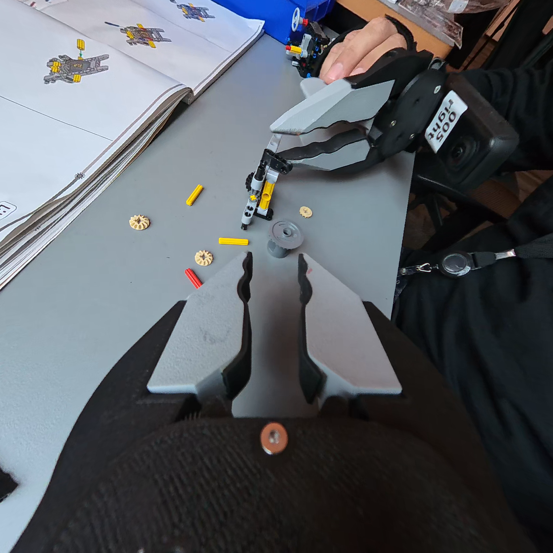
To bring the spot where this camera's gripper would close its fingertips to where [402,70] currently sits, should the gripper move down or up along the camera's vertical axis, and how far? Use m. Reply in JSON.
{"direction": "up", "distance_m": 0.142}

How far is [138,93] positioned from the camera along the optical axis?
0.212 metres

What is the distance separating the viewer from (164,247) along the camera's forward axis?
171 mm

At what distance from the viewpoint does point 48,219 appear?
15.1 cm

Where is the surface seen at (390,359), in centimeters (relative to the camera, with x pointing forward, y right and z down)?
(7.1, 3.5, 2.5)

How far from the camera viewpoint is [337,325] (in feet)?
0.272

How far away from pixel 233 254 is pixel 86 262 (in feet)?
0.314

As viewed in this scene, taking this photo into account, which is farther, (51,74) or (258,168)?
(51,74)

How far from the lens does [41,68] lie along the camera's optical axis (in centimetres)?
20.0

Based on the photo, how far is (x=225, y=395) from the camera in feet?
0.235

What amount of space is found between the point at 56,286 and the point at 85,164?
95mm

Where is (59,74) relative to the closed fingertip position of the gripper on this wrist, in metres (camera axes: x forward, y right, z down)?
(0.050, -0.190, -0.162)

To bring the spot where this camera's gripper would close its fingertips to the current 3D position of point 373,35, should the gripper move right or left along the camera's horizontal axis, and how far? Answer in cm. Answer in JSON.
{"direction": "right", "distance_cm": 8.0}

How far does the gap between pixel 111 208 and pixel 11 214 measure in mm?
51

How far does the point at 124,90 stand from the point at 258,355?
261 millimetres

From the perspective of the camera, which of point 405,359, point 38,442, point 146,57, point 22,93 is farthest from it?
point 146,57

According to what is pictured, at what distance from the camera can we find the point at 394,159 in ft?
1.091

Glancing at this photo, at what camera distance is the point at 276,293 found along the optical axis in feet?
0.596

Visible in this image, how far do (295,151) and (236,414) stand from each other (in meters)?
0.204

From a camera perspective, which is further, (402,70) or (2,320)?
(402,70)

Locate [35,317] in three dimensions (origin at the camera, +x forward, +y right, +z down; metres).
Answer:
(0.130, -0.135, 0.023)

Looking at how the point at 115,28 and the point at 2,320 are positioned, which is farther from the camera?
the point at 115,28

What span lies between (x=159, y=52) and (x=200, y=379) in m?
0.369

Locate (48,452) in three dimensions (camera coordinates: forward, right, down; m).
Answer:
(0.109, -0.107, 0.082)

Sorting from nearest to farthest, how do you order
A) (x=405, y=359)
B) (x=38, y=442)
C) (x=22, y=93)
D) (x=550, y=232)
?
(x=405, y=359)
(x=38, y=442)
(x=22, y=93)
(x=550, y=232)

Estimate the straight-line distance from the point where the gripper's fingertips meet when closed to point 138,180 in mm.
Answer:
135

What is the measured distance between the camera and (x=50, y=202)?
15.1cm
